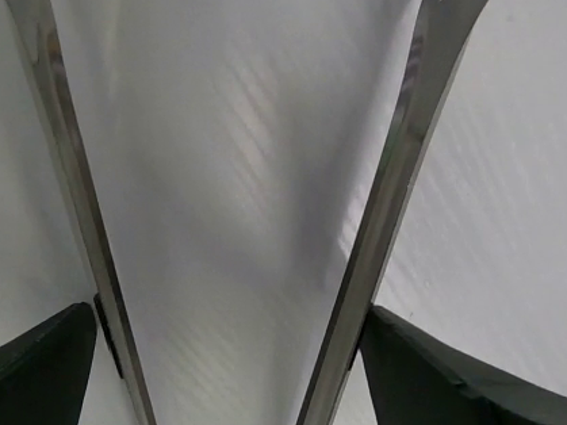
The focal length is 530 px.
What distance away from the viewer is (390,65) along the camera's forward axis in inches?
5.47

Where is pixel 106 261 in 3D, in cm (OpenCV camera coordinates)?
(-4.8, 1.3, 14.0)

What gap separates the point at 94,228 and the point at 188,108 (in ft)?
0.132

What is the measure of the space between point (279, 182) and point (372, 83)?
0.034 metres

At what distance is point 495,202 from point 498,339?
46 mm

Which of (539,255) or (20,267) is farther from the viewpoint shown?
(539,255)

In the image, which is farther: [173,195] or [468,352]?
[468,352]

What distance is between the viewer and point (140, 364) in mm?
151

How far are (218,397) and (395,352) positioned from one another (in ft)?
0.214

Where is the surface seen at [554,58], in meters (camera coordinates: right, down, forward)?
(0.070, -0.040, 0.147)

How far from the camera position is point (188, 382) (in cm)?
15.6

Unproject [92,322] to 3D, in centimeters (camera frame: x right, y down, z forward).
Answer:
(-5.3, 3.0, 14.0)

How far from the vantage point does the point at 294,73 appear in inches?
5.31

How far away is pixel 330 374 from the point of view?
0.162m

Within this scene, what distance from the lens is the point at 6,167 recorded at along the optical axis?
12.8 cm

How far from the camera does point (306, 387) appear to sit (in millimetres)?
164

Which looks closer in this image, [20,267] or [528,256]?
[20,267]

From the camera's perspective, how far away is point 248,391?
161 millimetres

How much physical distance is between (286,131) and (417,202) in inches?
1.69

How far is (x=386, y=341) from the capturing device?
0.417 feet
